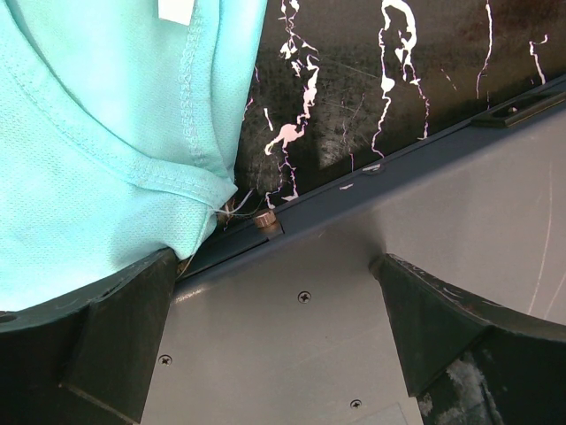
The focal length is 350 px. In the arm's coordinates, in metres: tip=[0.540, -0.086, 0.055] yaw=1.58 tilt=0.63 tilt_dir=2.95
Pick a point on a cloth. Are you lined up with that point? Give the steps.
Cloth: pixel (122, 101)
Going straight down, the gripper lands at: (279, 260)
Gap right in the image ≈ -0.065 m
Gap up in the image ≈ 0.067 m
Image right, in the arm's axes = (cos(yaw), sin(yaw)) = (cos(1.58), sin(1.58)) = (-0.009, 1.000)
Image up, in the arm's axes = (-sin(yaw), cos(yaw)) = (-1.000, -0.009)
Move = gap right · image right + gap up · image up = -0.065 · (-0.009, 1.000) + 0.067 · (-1.000, -0.009) = (-0.066, -0.066) m
New position = tip + move = (0.540, -0.086) + (-0.066, -0.066) = (0.474, -0.152) m
Length of the move = √((-0.066)² + (-0.066)²) = 0.093 m
Lined up (within 0.02 m)? 0.093 ≥ 0.02, so no
